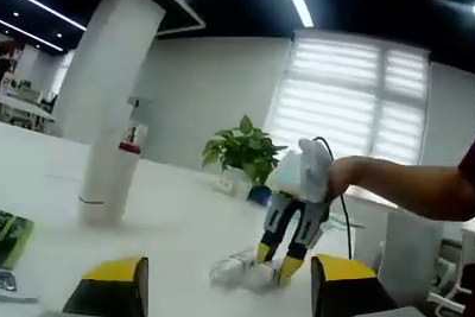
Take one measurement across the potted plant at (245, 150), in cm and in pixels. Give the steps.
Real size ≈ 27.7 cm
Opposite edges: (225, 176), (261, 131)
Size in the image = sqrt((261 - 225)^2 + (176 - 131)^2) = 58 px
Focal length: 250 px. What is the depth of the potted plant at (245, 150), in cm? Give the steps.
Depth = focal length * real size / size in the image = 250 * 27.7 / 58 = 119.4 cm
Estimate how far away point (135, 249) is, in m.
0.29
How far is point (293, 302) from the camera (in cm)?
26.4
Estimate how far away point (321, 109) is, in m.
2.51
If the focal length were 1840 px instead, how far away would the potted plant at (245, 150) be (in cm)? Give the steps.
Depth = focal length * real size / size in the image = 1840 * 27.7 / 58 = 878.8 cm
